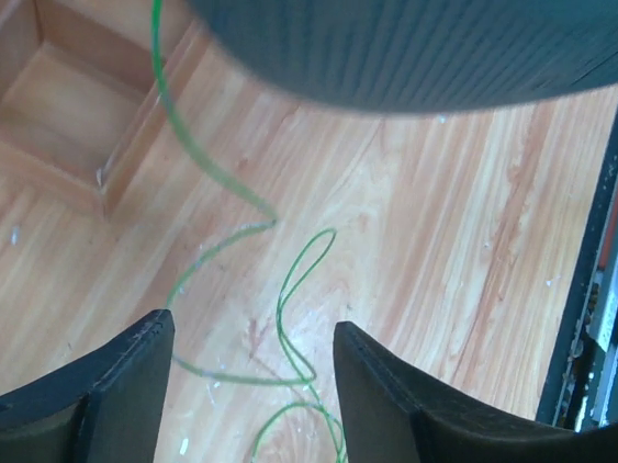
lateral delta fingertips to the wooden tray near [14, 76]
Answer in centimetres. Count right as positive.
-14.4
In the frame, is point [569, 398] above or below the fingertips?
below
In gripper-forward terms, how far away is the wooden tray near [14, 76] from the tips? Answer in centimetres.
18.1
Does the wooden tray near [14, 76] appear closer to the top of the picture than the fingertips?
yes
